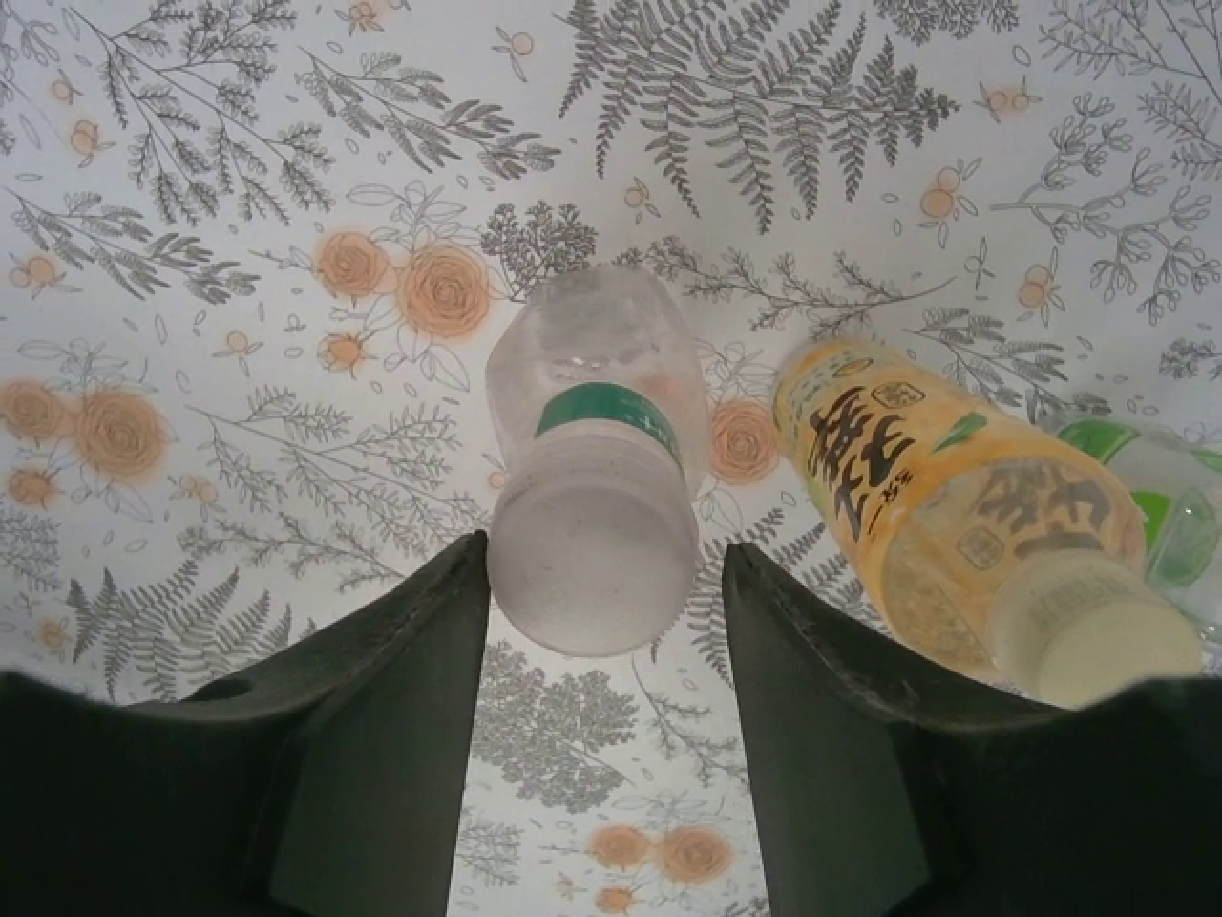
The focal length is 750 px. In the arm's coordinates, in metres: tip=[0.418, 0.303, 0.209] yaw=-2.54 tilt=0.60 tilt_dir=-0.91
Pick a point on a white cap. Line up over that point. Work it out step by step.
White cap: pixel (594, 554)
Going straight down, the gripper lands at: (605, 552)
Gap right in the image ~ -0.001 m
Gap up in the image ~ 0.004 m
Image right, in the arm's axes = (cos(yaw), sin(yaw)) = (cos(-2.54), sin(-2.54)) = (-0.824, -0.566)
Image up, in the arm's axes = (-sin(yaw), cos(yaw)) = (0.566, -0.824)
Move = gap right * image right + gap up * image up = -0.001 * (-0.824, -0.566) + 0.004 * (0.566, -0.824) = (0.003, -0.003) m
New position = tip + move = (0.418, 0.303) + (0.003, -0.003) = (0.421, 0.300) m
Length of the move = sqrt(0.003**2 + (-0.003)**2) = 0.004 m
Lined up before moving (within 0.02 m)? 0.004 < 0.02, so yes
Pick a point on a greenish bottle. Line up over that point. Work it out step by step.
Greenish bottle: pixel (1165, 505)
Going straight down, the gripper lands at: (605, 552)
Gap right in the image ~ 0.184 m
Gap up in the image ~ -0.024 m, ignoring height (the point only appears above the landing spot because of the viewpoint)
Image right, in the arm's axes = (cos(yaw), sin(yaw)) = (cos(-2.54), sin(-2.54)) = (-0.824, -0.566)
Image up, in the arm's axes = (-sin(yaw), cos(yaw)) = (0.566, -0.824)
Move = gap right * image right + gap up * image up = 0.184 * (-0.824, -0.566) + (-0.024) * (0.566, -0.824) = (-0.165, -0.084) m
New position = tip + move = (0.418, 0.303) + (-0.165, -0.084) = (0.253, 0.219) m
Length of the move = sqrt((-0.165)**2 + (-0.084)**2) = 0.185 m
Lined up before moving (within 0.02 m)? 0.185 >= 0.02, so no
